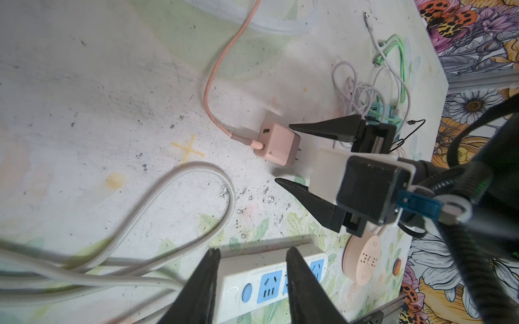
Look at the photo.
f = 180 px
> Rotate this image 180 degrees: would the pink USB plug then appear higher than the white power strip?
no
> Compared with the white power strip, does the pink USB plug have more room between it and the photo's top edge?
no
